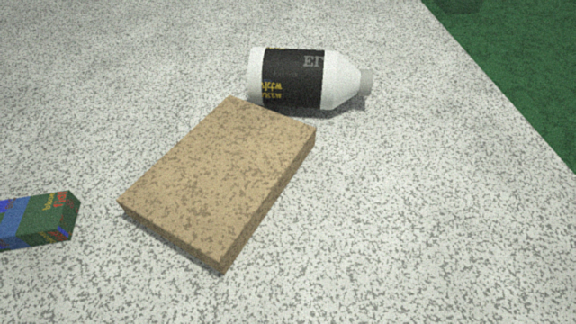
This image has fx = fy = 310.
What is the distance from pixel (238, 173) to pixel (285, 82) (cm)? Approx. 11.5 cm.
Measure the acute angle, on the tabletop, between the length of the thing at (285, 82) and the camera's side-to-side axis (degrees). Approx. 6°.
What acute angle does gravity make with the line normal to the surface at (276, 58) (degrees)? Approx. 17°.
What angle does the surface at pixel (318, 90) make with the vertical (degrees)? Approx. 17°.
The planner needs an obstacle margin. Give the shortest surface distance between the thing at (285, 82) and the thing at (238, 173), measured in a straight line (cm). Approx. 0.6 cm.
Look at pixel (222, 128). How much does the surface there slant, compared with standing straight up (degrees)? Approx. 90°.
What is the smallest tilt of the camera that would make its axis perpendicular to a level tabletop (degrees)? Approx. 39°.
